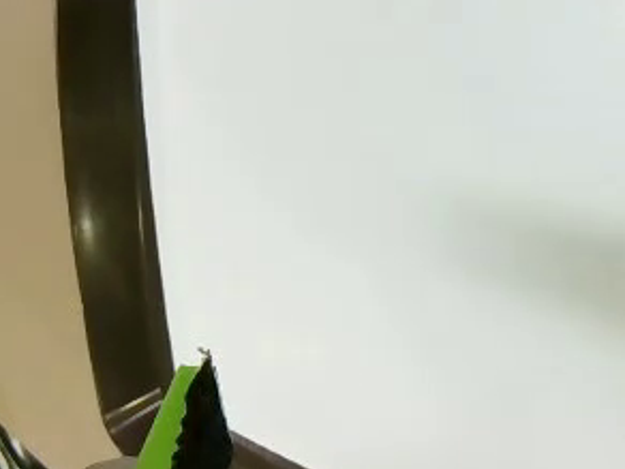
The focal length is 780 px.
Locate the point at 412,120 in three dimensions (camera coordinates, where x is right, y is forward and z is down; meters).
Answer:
(0.029, 0.227, -0.034)

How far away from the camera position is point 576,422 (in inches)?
8.65

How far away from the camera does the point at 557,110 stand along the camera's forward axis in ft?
0.64

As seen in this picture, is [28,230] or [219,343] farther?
[28,230]

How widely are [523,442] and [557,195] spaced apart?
85 mm

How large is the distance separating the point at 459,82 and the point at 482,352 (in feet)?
0.28

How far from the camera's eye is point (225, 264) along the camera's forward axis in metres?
0.31

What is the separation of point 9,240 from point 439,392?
0.31 metres

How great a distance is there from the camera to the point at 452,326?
0.24 metres

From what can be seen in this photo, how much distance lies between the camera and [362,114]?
238 millimetres

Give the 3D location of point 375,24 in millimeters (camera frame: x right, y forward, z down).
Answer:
(18, 224, -62)

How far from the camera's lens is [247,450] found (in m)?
0.34

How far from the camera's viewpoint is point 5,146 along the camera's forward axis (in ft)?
1.40

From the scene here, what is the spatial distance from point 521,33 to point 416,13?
0.112 feet

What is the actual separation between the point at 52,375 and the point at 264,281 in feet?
0.81

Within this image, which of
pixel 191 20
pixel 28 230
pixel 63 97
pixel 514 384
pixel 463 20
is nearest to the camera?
pixel 463 20

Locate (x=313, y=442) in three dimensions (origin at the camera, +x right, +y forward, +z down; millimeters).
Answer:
(-1, 306, 84)

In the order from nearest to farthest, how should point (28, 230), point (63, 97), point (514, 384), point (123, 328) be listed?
point (514, 384)
point (63, 97)
point (123, 328)
point (28, 230)

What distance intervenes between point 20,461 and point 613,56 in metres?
0.91

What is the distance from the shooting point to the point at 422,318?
0.25 meters

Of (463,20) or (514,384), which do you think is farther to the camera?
(514,384)

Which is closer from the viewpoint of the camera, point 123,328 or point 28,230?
point 123,328

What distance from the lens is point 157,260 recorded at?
0.34 m
